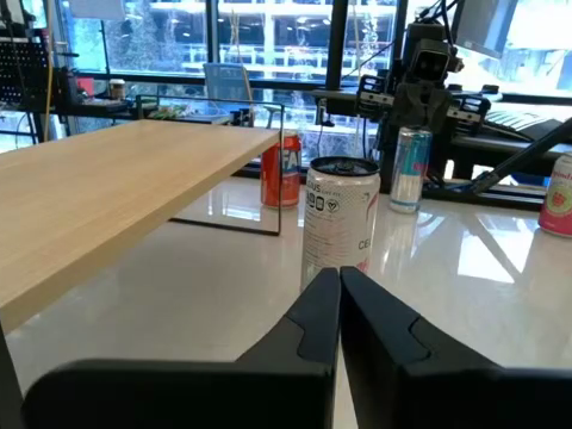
I want to know how far point <447, 142> is from the camera.
(A) 56.7 cm
(B) 91.1 cm
(C) 35.3 cm
(B)

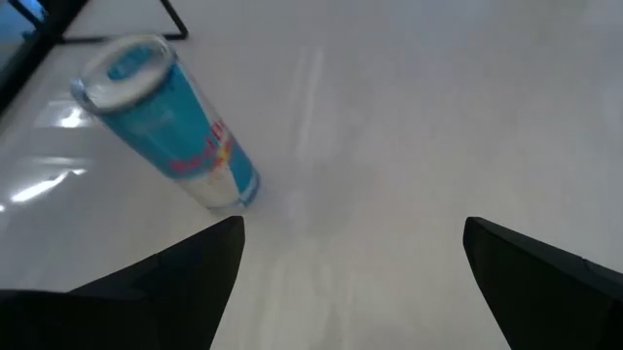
I want to know how far point <254, 173> is from the camera.
(A) 25.7 cm
(B) 55.5 cm
(A)

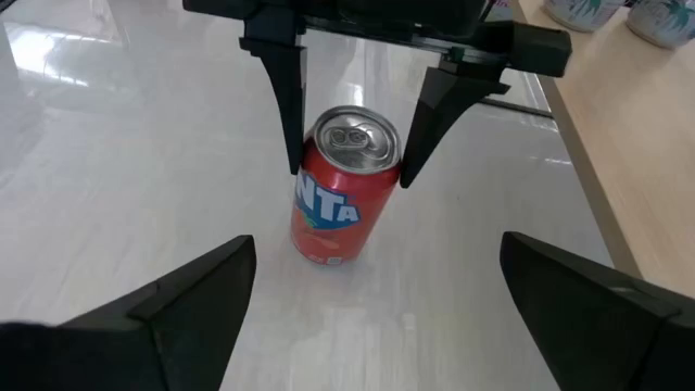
I want to know how far point <546, 149> is from the camera.
(A) 43.7 cm
(B) 91.9 cm
(C) 193.2 cm
(D) 20.8 cm
(A)

